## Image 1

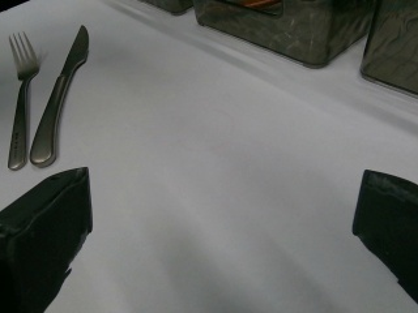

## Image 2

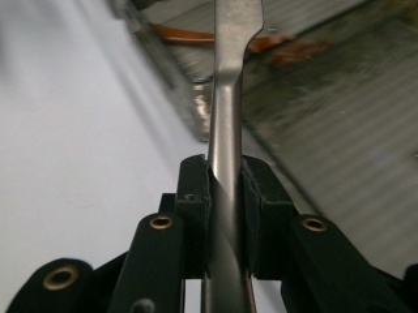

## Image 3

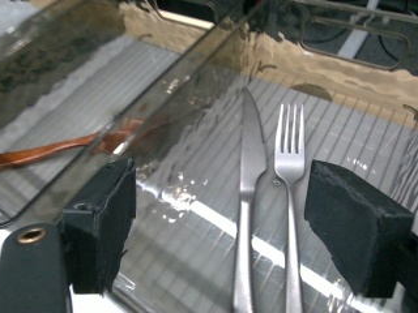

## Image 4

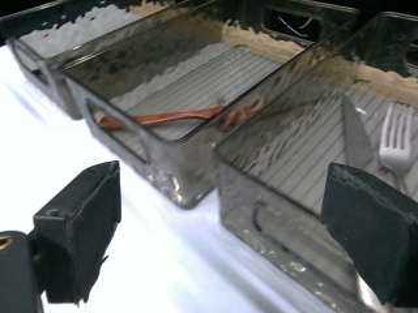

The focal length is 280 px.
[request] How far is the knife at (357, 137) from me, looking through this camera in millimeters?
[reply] I'd estimate 269mm.
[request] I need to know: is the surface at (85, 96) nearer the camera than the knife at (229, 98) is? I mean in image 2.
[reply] no
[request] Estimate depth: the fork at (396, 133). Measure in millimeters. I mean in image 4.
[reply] Around 270mm.
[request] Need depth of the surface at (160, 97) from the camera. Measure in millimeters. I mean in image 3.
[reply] It's 199mm away.
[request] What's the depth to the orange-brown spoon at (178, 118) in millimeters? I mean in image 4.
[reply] Approximately 291mm.
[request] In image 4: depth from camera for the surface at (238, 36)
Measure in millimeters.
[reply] 397mm or so.
